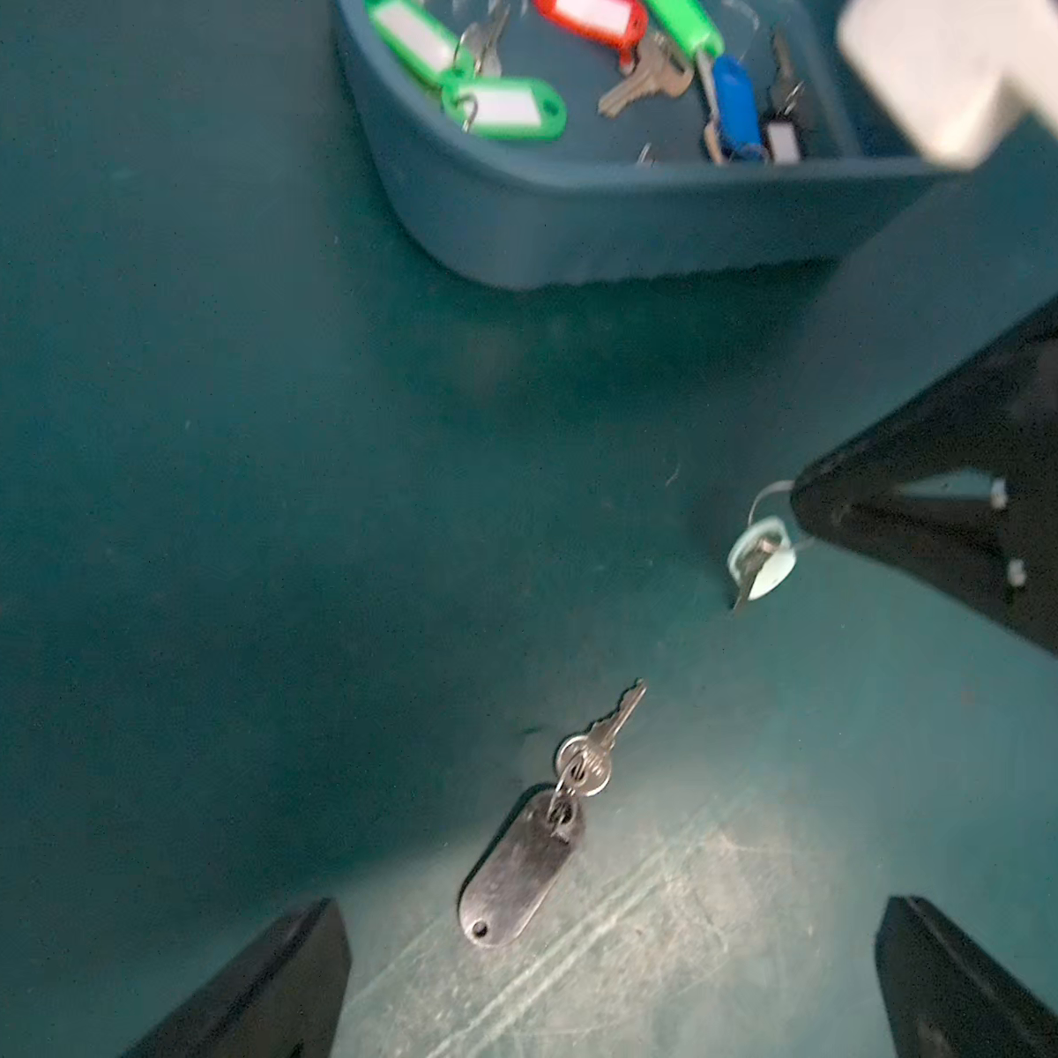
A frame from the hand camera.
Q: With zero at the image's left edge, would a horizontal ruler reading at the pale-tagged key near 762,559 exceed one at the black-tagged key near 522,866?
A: yes
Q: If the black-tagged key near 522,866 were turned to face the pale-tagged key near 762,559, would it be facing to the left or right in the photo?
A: right
